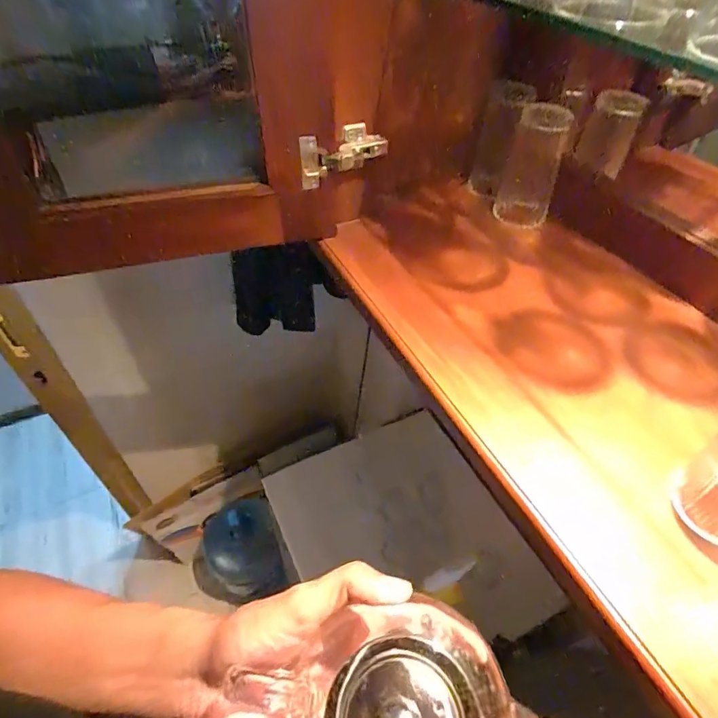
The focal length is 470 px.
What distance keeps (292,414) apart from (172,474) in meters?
0.393

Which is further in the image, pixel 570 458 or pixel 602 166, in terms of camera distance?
pixel 602 166

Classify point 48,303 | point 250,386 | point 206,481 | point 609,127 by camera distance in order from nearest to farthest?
point 609,127 → point 48,303 → point 250,386 → point 206,481

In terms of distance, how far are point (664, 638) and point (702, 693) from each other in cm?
3.9

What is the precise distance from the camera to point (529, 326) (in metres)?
0.503

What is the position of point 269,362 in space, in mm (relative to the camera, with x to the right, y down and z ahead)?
(-226, 9, 1182)

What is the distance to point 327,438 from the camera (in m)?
1.405

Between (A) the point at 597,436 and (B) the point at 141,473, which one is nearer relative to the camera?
(A) the point at 597,436

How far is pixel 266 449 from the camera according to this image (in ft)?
4.525

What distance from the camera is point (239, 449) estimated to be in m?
1.364

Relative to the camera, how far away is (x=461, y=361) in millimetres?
490

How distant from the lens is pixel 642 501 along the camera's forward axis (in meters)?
0.413

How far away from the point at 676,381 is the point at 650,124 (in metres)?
0.568

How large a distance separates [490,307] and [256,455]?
102.8 cm

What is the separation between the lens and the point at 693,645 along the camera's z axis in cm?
36.6

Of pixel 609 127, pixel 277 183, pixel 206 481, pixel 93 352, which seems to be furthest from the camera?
pixel 206 481

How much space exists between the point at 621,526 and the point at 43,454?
74.40 inches

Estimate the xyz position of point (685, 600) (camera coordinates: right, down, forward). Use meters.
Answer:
(0.266, 0.197, 0.381)

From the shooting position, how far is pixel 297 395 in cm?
129.3

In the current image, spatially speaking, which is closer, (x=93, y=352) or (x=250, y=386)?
(x=93, y=352)

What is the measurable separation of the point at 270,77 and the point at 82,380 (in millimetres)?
979

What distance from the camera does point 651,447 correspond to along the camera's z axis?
1.374 ft

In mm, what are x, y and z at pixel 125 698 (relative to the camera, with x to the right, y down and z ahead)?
(-131, 191, 263)
